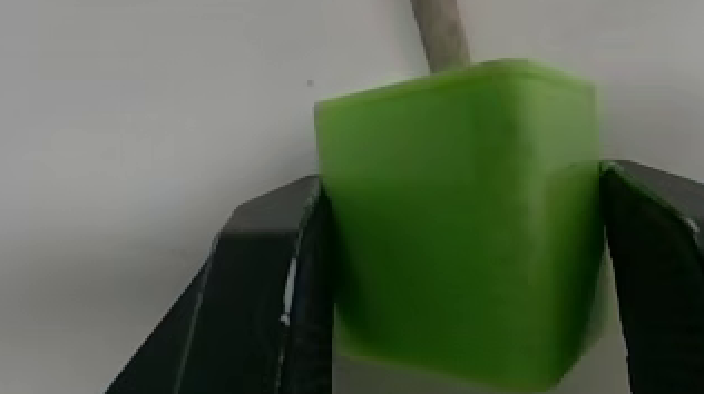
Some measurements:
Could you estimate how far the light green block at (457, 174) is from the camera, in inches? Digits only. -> 3.3
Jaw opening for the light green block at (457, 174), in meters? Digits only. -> 0.028
